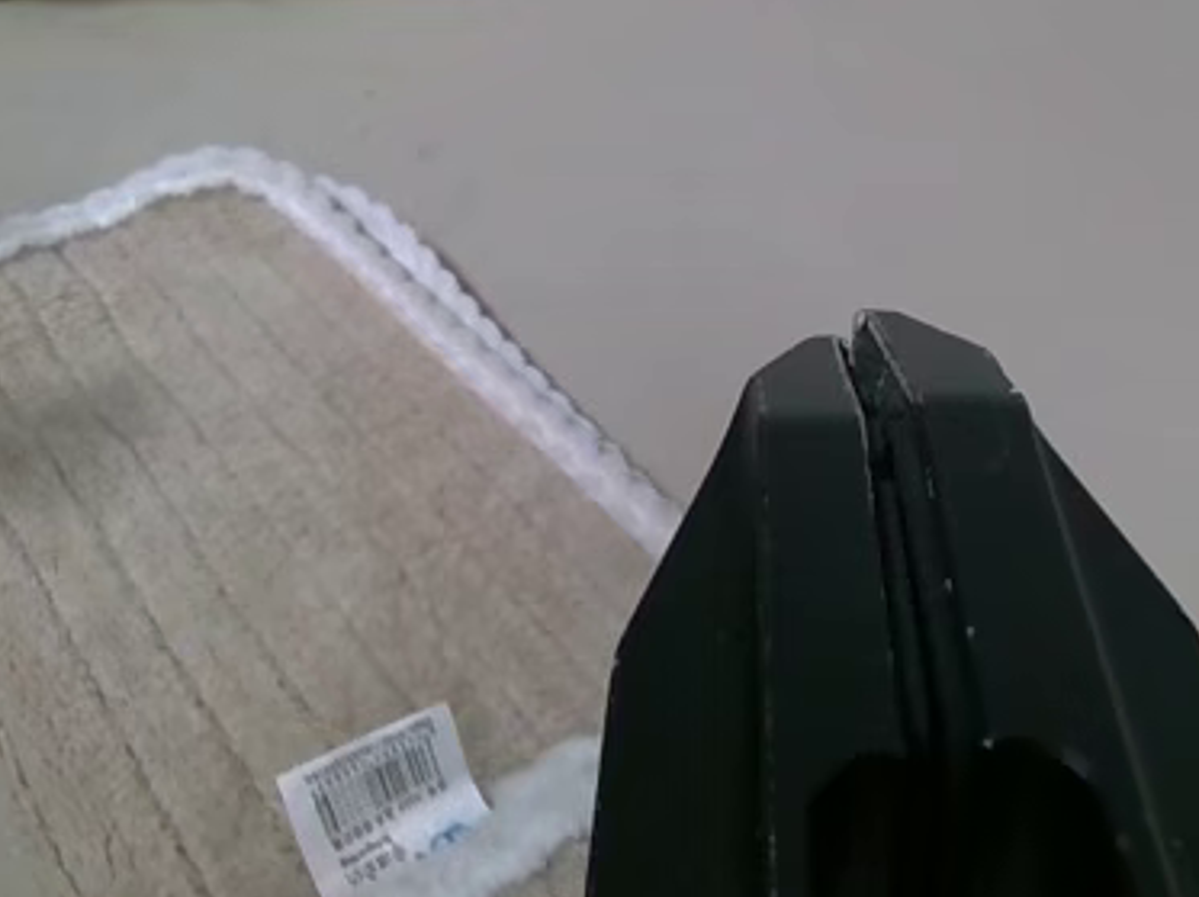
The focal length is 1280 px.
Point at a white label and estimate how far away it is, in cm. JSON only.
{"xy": [384, 792], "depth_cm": 18.3}
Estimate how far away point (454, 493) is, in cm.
23.2
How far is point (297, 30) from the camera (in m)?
0.418
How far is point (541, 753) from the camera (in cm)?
18.8
